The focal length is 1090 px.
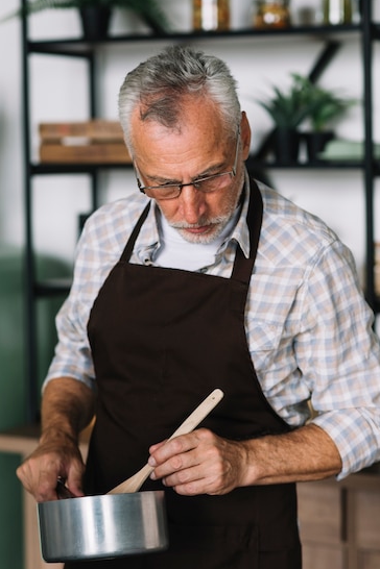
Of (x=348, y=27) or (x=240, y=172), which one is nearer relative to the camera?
(x=240, y=172)

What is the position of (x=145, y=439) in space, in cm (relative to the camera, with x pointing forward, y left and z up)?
(208, 8, -29)

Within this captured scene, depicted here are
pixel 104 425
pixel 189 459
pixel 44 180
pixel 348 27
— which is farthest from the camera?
pixel 44 180

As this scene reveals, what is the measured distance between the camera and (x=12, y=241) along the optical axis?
12.3 feet

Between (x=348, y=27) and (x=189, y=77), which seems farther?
(x=348, y=27)

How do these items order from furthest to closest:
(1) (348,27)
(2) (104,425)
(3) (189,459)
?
1. (1) (348,27)
2. (2) (104,425)
3. (3) (189,459)

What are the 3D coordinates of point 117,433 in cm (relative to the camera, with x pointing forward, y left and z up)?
(212, 14, -29)

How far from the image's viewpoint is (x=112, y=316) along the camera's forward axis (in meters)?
2.12

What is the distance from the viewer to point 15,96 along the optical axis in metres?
3.75

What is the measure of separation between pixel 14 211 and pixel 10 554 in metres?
1.15

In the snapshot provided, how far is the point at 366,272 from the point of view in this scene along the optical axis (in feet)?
10.4

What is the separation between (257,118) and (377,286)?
77 cm

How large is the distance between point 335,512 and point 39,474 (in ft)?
4.36

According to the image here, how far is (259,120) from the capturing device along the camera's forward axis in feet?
12.0

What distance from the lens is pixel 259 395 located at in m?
2.02

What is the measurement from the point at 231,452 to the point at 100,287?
1.66 feet

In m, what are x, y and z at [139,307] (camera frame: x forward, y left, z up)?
(2.10, 0.10, -0.05)

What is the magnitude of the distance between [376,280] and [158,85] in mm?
1578

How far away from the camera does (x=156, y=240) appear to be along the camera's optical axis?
83.3 inches

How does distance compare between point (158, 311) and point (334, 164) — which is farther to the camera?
point (334, 164)

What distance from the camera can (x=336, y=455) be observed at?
75.8 inches

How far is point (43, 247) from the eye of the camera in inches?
154

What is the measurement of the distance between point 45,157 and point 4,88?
12.9 inches
